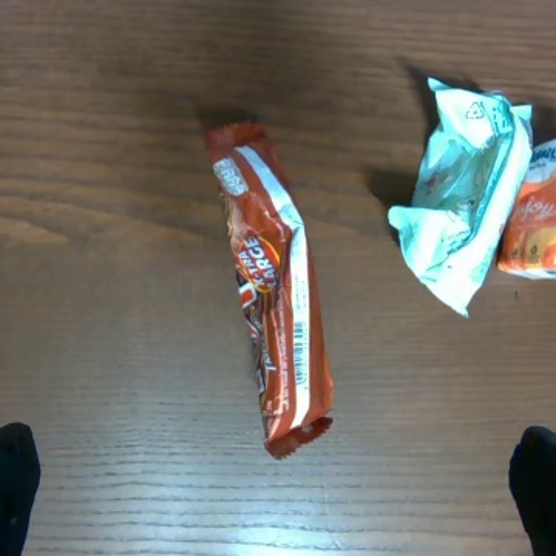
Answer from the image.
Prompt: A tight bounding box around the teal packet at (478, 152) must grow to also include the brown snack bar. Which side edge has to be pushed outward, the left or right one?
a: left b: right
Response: a

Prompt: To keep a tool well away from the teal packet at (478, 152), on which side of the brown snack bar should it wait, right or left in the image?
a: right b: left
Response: b

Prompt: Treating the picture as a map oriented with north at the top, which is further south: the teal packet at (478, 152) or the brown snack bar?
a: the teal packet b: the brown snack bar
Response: b

